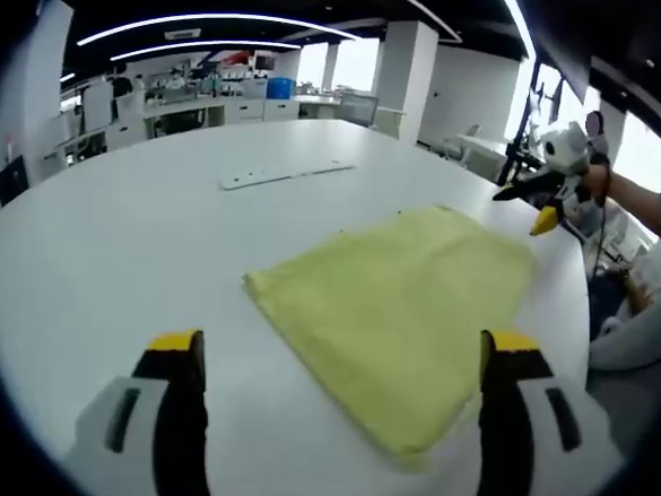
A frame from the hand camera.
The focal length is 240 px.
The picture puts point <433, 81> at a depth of 3.933 m.
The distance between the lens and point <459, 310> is 0.215 m.
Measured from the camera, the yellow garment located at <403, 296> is 0.225 m away.
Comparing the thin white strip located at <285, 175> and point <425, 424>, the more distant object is the thin white strip located at <285, 175>.
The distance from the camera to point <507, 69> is 2.630 m.
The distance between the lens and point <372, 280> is 0.237 m.
